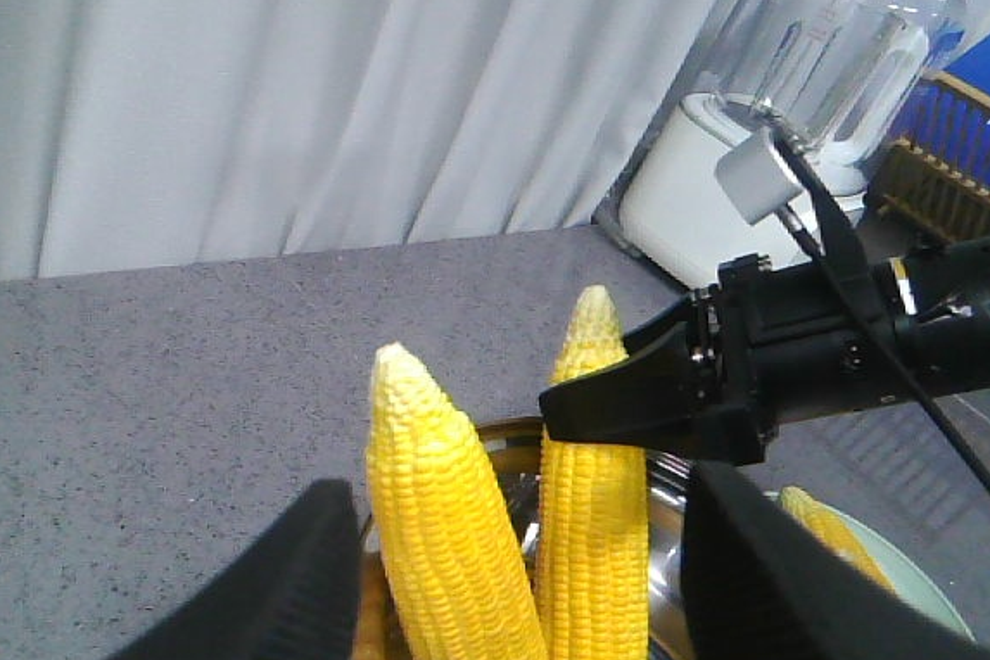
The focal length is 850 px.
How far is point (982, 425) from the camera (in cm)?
94.2
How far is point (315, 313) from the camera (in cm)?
63.2
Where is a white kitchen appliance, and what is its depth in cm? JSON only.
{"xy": [833, 30], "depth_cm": 82.2}
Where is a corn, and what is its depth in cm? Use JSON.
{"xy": [453, 560], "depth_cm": 28.4}
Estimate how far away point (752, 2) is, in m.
0.832
